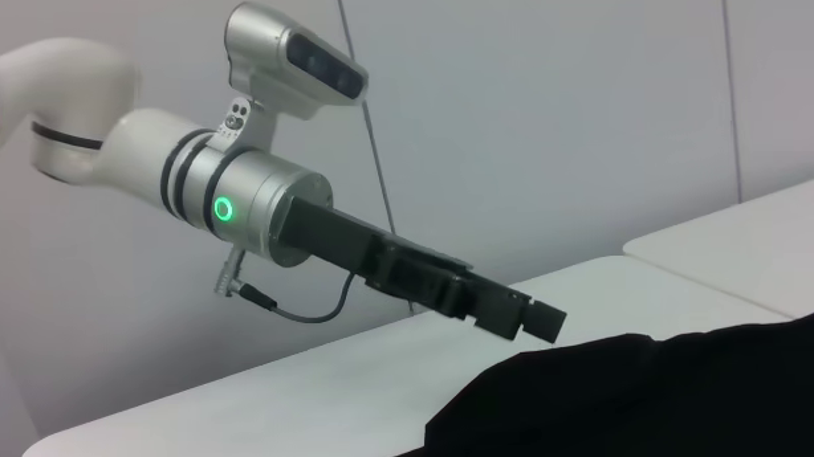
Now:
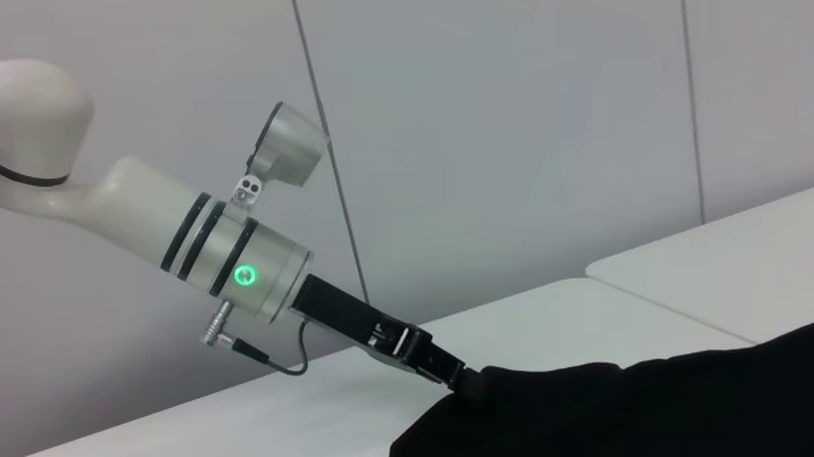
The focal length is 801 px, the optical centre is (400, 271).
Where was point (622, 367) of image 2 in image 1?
[660, 341]
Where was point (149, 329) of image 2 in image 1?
[194, 305]
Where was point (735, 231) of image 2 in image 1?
[773, 209]
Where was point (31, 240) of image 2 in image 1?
[81, 218]
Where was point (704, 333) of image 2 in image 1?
[742, 308]
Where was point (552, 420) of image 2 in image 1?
[591, 391]
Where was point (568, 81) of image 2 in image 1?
[605, 60]
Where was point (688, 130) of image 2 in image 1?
[726, 109]
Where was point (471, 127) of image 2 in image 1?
[508, 107]
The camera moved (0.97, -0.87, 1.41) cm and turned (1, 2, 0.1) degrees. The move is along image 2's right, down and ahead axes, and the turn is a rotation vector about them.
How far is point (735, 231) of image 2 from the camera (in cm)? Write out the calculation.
Match in image 1: (773, 209)
Lens distortion: small
Without the rotation = (773, 209) rotated by (-1, -2, -0.1) degrees = (739, 223)
Parallax in y = 223 − 231 = -8 px, too small to triangulate
Depth by eye ≈ 83.3 cm
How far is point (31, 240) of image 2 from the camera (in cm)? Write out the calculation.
Match in image 1: (81, 218)
Lens distortion: small
Without the rotation = (81, 218) rotated by (-1, -2, -0.1) degrees = (48, 232)
Parallax in x = 48 − 31 = 17 px
Pixels from centre = 48 − 400 = -352 px
Depth = (focal length × move right − pixels from centre × move ahead) ÷ parallax = (801 × 0.97 − (-352) × 1.41) ÷ 17 = (776.97 − (-496.32)) ÷ 17 = 1273.29 ÷ 17 = 74.9 cm
